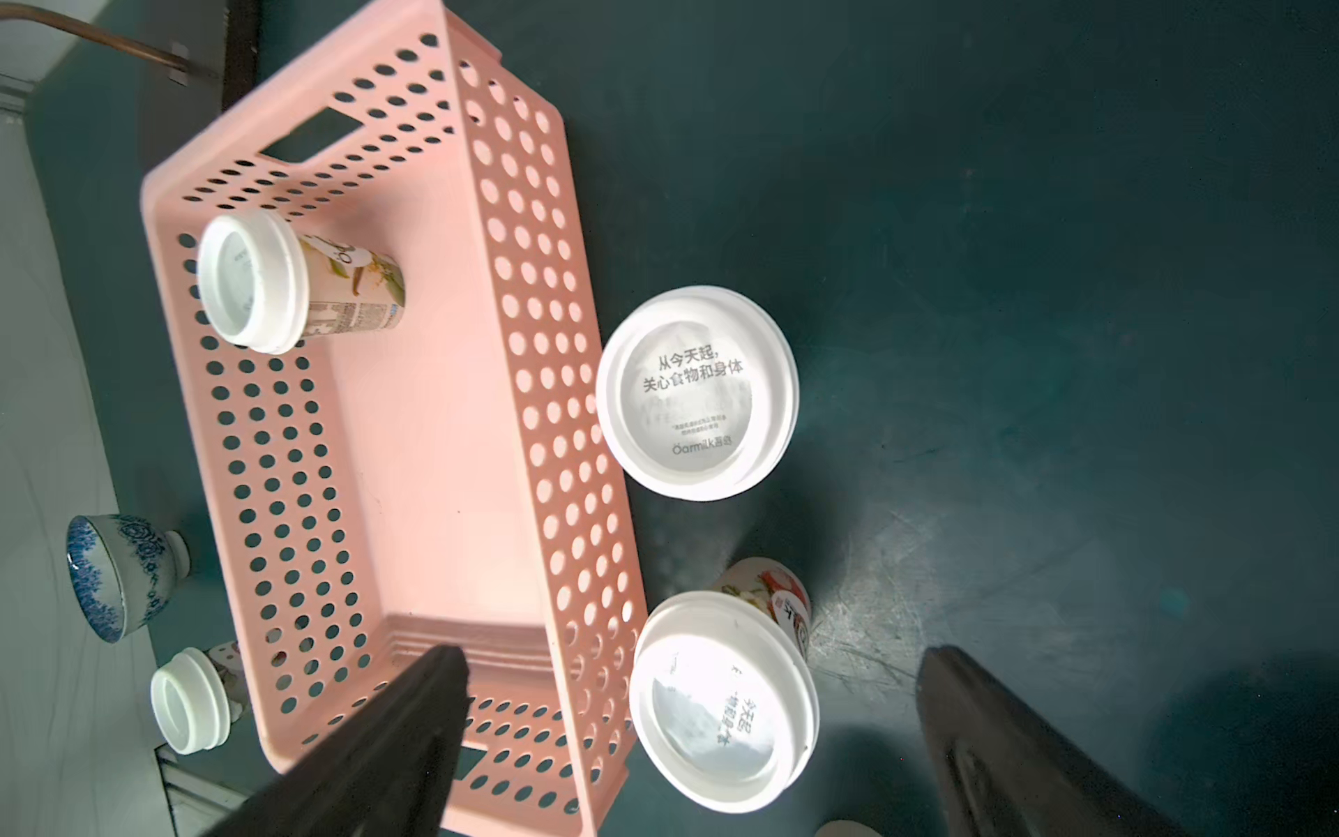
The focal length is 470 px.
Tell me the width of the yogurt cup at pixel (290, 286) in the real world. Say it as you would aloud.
Seven centimetres.
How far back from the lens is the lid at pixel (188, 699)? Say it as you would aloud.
Thirty-four centimetres.
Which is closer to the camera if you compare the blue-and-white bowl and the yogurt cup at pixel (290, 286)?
The yogurt cup.
